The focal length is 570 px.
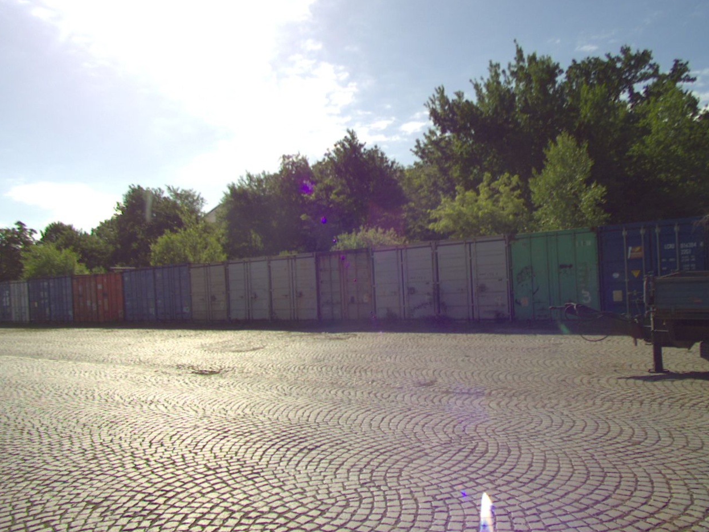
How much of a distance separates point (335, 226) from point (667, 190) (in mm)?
23738

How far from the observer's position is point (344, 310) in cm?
2001

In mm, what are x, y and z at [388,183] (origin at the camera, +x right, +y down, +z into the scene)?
(2417, -5646, 40625)

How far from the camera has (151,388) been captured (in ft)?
29.6

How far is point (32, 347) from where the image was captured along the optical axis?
64.8 ft

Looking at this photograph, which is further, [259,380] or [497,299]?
[497,299]

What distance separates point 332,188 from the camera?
41.0 m

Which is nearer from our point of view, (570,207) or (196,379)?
(196,379)

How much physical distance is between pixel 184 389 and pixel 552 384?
18.8 ft

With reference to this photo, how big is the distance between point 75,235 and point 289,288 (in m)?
58.3

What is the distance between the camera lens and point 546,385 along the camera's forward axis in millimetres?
7806

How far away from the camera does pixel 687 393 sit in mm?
6625

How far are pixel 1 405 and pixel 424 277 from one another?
12.3 meters

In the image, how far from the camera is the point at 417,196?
4214cm

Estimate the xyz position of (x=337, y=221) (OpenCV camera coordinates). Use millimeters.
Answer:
(-1211, -3104, 41134)

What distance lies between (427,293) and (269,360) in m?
7.01

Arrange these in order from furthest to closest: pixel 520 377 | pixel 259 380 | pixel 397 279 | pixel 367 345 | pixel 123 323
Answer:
pixel 123 323
pixel 397 279
pixel 367 345
pixel 259 380
pixel 520 377

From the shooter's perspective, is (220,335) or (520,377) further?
(220,335)

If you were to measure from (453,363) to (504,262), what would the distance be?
7.08 meters

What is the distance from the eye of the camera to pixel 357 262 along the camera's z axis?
1965 cm

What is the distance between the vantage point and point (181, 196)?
65.5m

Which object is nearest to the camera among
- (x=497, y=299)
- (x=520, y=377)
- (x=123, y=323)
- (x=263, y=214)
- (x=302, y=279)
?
(x=520, y=377)

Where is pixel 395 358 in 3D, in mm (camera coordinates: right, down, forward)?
(825, 1807, 11354)
